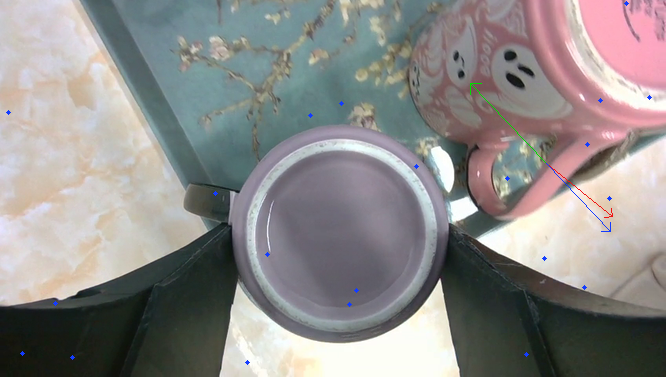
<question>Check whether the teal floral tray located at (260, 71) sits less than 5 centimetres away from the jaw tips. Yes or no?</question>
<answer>no</answer>
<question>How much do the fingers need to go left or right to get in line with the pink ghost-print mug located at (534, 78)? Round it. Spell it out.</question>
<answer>right by seven centimetres</answer>
